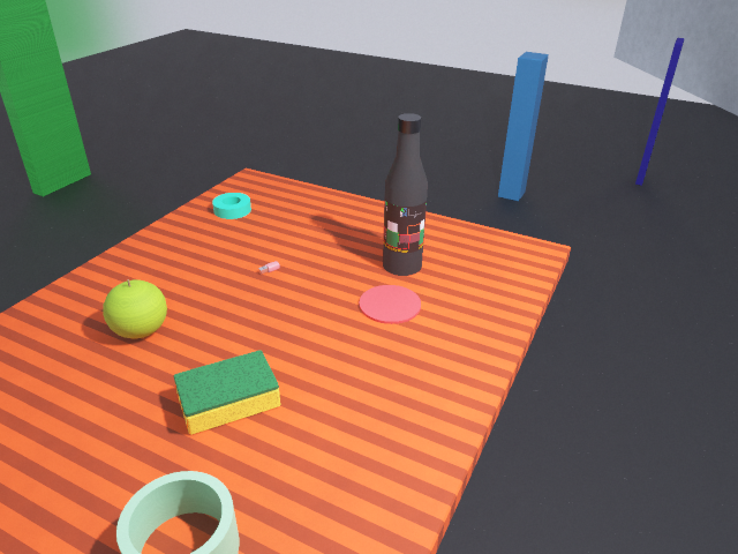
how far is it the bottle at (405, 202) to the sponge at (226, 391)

35.4 cm.

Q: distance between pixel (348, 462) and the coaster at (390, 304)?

27.0 cm.

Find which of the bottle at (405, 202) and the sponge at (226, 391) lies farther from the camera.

The bottle.

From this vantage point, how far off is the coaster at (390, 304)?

83.6 cm.

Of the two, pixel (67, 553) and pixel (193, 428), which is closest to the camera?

Pixel (67, 553).

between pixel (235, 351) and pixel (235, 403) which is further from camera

Pixel (235, 351).

